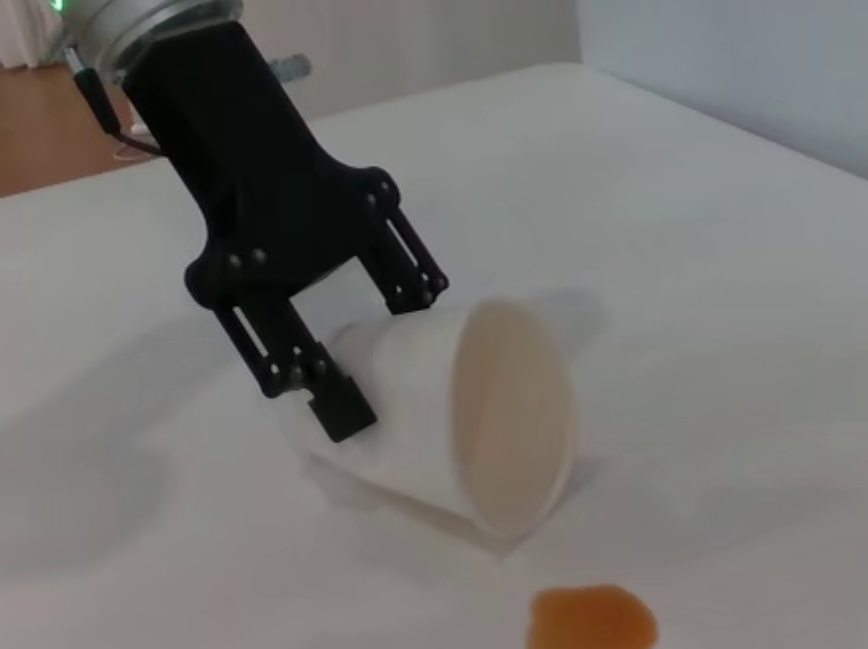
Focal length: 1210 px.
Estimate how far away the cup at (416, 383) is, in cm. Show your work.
Real size ≈ 9.4 cm
Edge pixels: (331, 347), (575, 450)
Size in pixels = sqrt((575 - 331)^2 + (450 - 347)^2) = 265 px
Depth = focal length * real size / size in pixels = 1210 * 9.4 / 265 = 42.9 cm
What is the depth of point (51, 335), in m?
0.584
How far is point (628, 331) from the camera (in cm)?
52.7
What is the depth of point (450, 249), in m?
0.623
